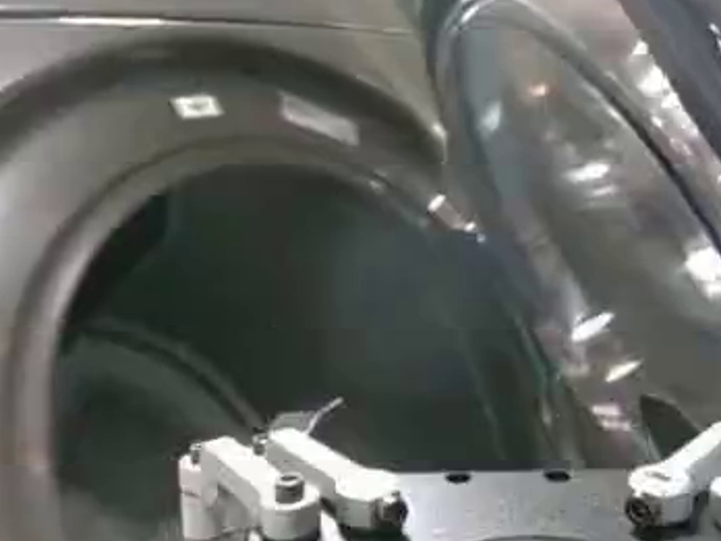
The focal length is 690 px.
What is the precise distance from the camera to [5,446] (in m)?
0.312

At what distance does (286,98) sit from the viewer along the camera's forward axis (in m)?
0.523

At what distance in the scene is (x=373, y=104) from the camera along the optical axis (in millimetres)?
564

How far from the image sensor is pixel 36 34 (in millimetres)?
432

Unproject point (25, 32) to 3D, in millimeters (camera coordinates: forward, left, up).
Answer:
(429, 194, 141)

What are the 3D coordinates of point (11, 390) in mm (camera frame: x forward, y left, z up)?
(323, 149, -52)

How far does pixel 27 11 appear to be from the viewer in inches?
17.40

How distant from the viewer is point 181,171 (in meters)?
0.448

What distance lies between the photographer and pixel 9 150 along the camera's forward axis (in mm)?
385

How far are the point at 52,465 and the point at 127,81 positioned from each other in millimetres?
242

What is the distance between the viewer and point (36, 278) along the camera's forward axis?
0.353m

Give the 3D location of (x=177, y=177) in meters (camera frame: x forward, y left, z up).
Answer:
(0.446, 0.112, 0.059)

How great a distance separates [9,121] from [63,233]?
0.073m

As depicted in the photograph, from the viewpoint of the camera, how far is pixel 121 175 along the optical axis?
414mm
